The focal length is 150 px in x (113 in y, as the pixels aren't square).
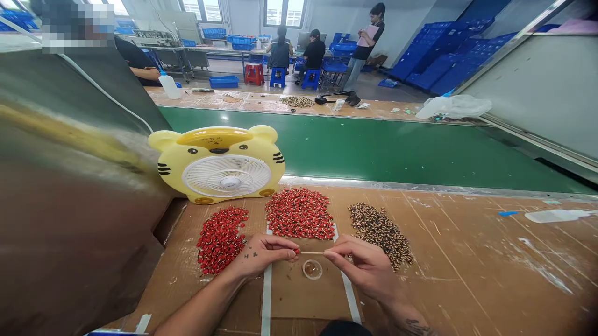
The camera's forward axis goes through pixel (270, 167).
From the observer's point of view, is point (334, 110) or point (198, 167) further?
point (334, 110)

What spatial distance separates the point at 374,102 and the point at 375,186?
1040 millimetres

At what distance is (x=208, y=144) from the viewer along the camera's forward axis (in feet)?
0.760

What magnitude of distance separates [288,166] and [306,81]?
2.774 m

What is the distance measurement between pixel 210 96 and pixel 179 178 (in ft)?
3.316

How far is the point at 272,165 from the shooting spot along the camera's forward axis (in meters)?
0.311

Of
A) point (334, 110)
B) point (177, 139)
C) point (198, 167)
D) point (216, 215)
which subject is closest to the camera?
point (177, 139)

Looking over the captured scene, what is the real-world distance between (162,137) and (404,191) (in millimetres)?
697

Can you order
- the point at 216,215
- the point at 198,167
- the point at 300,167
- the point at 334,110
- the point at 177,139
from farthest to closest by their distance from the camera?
1. the point at 300,167
2. the point at 334,110
3. the point at 216,215
4. the point at 198,167
5. the point at 177,139

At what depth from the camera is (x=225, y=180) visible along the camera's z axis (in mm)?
308

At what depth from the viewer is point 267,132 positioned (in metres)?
0.254

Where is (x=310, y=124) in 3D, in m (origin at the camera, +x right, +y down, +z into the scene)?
(0.420, -0.603, 1.555)

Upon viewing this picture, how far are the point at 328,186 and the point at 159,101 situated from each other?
115.6 centimetres

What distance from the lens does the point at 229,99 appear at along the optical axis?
38.67 inches

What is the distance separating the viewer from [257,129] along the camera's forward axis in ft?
0.813

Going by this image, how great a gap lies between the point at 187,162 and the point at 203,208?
9.13 inches

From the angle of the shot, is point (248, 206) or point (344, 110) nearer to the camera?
point (248, 206)

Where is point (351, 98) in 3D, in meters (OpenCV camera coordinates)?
(0.531, -0.592, 0.954)

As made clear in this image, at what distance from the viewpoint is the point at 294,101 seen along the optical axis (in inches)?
39.51

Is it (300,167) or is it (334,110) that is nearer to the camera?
(334,110)

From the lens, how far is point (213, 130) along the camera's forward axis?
9.31 inches

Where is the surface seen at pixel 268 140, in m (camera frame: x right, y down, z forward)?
(-0.004, -0.063, 0.261)

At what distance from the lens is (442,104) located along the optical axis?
34.70 inches
